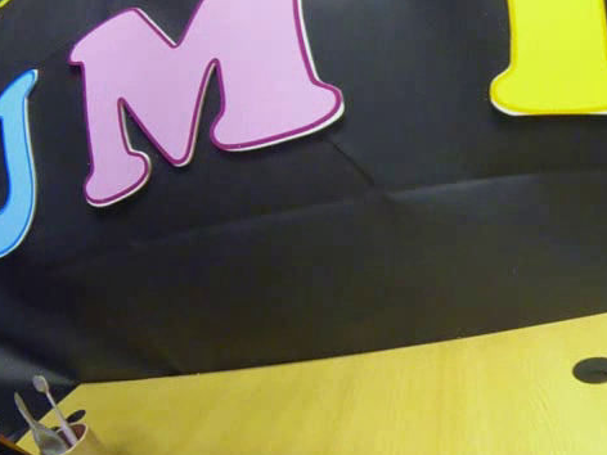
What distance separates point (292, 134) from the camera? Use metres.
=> 0.442
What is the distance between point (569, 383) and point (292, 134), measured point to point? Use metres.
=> 0.404
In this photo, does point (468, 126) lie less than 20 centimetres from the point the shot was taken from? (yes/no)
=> No
